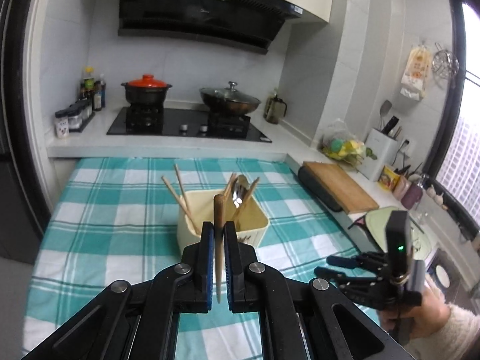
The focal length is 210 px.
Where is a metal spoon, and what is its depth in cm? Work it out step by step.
Location: (241, 185)
Edges: (233, 202), (245, 176)
Apparent size = √((245 - 233)² + (202 - 176)²) = 29 px
Actual size ≈ 6.1 cm
Depth = focal length × actual size / apparent size = 210 × 6.1 / 29 = 44.2 cm
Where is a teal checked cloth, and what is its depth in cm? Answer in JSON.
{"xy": [112, 227], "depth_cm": 43.7}
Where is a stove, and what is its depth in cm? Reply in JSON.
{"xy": [134, 121], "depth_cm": 84.3}
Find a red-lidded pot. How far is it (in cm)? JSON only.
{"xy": [147, 91], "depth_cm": 80.0}
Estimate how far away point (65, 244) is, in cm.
35.4
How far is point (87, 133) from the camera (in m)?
0.713
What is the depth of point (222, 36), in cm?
95.1
